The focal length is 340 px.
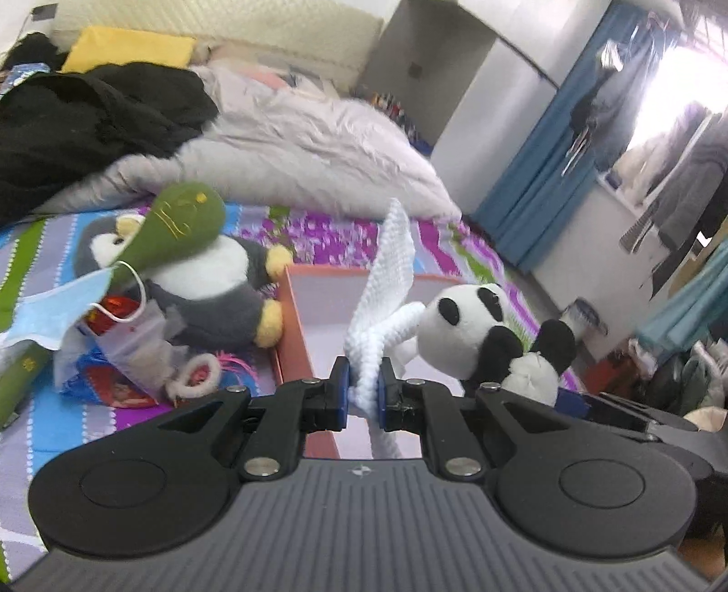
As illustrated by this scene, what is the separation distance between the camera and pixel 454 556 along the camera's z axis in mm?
37

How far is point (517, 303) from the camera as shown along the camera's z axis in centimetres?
85.8

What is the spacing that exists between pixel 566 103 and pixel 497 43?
2.460ft

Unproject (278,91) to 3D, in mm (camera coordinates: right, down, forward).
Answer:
(-292, -669, 1015)

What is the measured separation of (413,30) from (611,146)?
1.363 metres

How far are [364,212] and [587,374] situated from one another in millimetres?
1521

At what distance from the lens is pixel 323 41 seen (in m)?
1.537

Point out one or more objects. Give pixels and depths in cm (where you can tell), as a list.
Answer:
- white cloth [387, 278]
- bed [319, 237]: 68.1 cm

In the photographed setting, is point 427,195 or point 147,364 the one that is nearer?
point 147,364

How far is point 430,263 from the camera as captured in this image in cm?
79.6

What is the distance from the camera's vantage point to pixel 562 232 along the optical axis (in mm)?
2120

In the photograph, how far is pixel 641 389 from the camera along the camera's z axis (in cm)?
116.7

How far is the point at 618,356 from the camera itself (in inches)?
51.90

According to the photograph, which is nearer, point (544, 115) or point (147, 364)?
point (147, 364)

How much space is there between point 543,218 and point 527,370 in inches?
90.39

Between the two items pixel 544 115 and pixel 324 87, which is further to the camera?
pixel 544 115

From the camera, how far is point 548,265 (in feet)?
7.353

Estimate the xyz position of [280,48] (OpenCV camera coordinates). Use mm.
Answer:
(-447, -1278, 1474)
